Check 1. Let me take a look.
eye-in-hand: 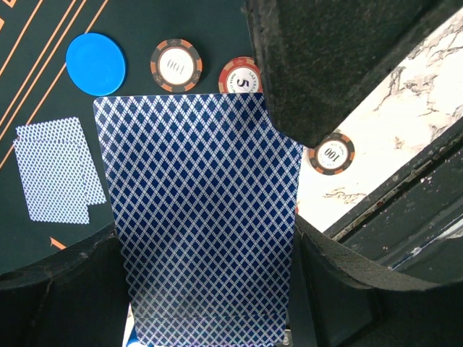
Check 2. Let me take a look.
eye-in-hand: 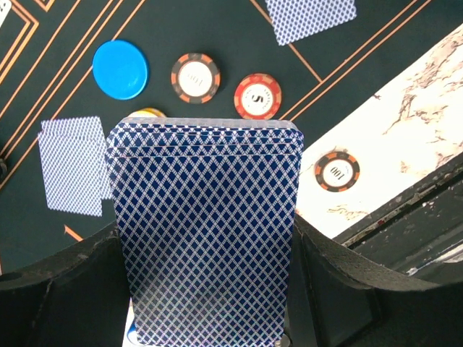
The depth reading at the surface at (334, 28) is 25 cm.
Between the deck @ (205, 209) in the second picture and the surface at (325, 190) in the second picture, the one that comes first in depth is the deck @ (205, 209) in the second picture.
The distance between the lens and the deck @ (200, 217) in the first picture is 11 cm.
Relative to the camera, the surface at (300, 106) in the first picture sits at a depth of 6 cm.
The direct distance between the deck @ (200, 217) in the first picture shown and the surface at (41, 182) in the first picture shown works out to 27 cm.
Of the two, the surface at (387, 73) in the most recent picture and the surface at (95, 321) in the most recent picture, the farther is the surface at (387, 73) in the most recent picture.
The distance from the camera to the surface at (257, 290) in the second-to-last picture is 12 cm.
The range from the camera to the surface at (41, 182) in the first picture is 31 cm.
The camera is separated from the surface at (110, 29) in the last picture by 27 cm.
